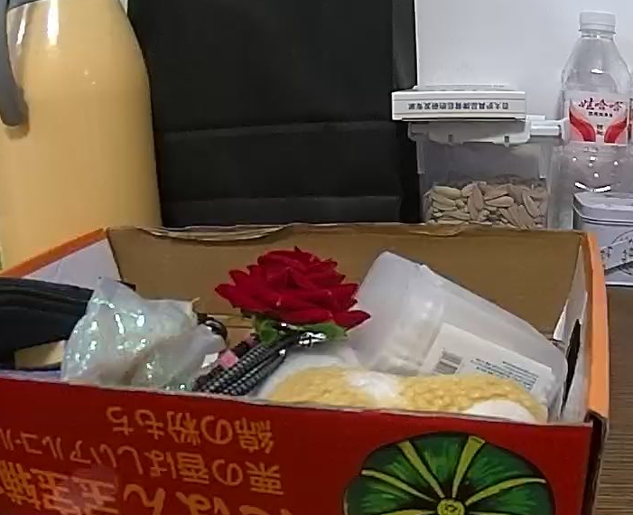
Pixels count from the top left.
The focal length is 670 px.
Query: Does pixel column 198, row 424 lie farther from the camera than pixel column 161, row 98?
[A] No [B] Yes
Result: [A] No
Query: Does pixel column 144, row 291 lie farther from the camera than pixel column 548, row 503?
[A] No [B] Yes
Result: [B] Yes
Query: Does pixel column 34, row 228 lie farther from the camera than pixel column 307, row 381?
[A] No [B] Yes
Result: [B] Yes
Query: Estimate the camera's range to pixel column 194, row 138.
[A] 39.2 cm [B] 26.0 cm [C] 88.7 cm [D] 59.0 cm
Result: [D] 59.0 cm
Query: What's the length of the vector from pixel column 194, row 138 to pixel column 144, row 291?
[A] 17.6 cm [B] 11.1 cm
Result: [A] 17.6 cm
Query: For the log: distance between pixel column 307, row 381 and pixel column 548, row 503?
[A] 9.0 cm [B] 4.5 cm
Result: [A] 9.0 cm
